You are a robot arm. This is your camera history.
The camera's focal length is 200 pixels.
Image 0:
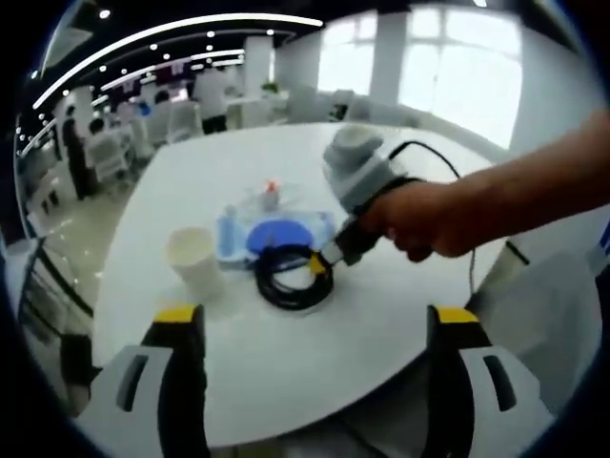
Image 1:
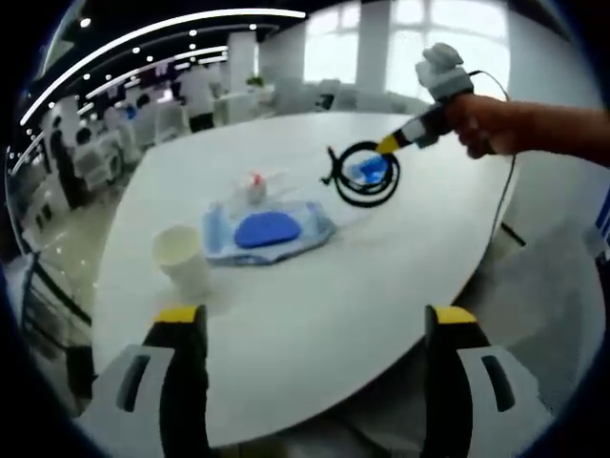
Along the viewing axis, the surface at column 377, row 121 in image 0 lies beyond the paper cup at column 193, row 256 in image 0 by 126 cm.
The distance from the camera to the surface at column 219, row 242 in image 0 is 30 cm.
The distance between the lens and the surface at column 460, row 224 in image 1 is 38 cm.
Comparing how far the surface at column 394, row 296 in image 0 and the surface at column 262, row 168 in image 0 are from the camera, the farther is the surface at column 262, row 168 in image 0.
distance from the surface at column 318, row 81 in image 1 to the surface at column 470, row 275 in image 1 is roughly 325 cm
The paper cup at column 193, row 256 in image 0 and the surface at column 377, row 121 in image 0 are 168 cm apart.
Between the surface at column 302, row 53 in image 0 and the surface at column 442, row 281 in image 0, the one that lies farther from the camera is the surface at column 302, row 53 in image 0.
